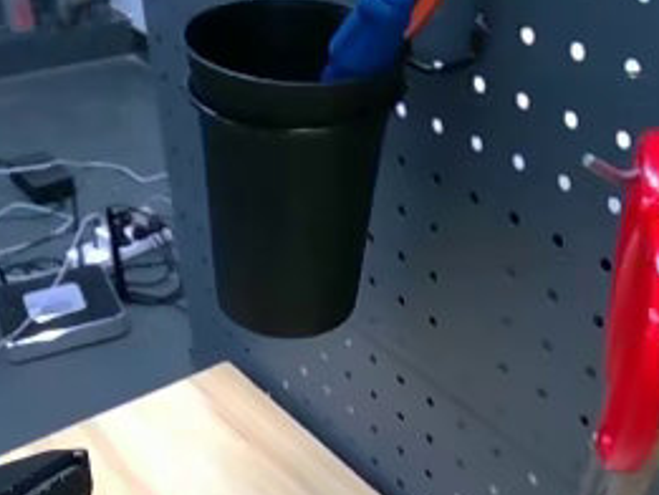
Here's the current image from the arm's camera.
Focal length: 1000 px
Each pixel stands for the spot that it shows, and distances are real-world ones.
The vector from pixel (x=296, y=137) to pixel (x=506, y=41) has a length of 3.1 inches.
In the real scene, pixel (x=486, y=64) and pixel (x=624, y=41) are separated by 2.6 inches, point to point.
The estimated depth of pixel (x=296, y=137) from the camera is 13.7 inches.
